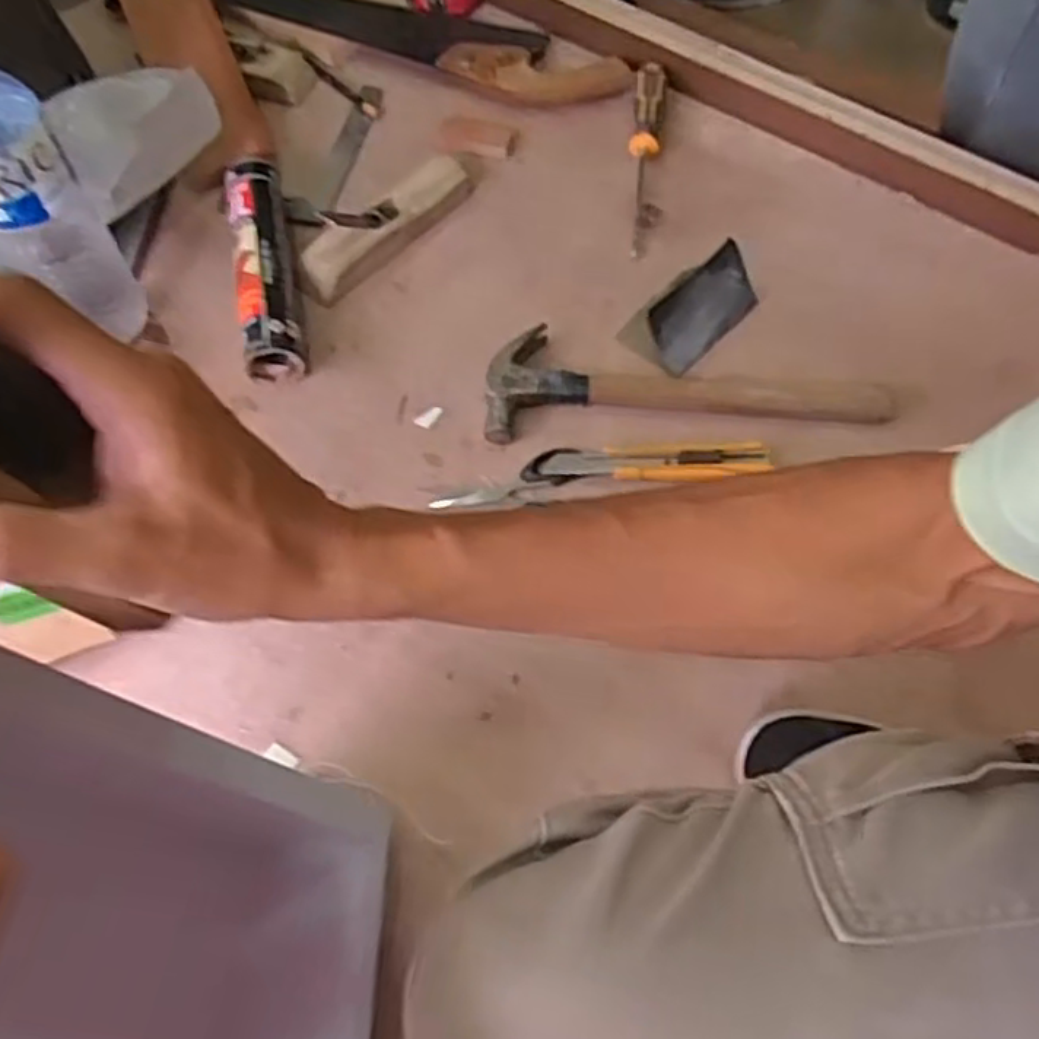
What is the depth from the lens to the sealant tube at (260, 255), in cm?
82.1
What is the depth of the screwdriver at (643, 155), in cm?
90.6
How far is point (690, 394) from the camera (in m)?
0.764
